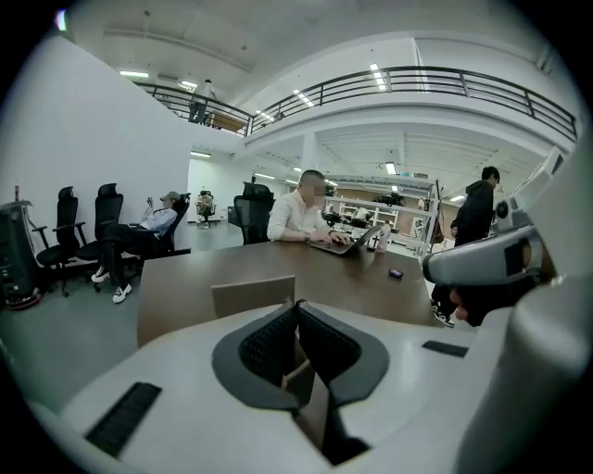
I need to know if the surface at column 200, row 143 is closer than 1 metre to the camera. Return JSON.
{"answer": false}
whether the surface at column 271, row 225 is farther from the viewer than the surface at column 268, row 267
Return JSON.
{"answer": true}
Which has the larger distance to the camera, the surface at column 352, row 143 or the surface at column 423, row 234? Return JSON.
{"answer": "surface at column 352, row 143"}
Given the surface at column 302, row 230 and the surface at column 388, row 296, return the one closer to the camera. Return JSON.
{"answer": "surface at column 388, row 296"}
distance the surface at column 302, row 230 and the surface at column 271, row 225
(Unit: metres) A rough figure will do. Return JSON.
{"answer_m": 0.27}
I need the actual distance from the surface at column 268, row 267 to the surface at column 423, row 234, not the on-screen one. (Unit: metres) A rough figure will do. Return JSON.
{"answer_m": 2.55}
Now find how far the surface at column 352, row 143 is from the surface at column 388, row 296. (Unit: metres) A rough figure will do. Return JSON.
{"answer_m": 3.53}
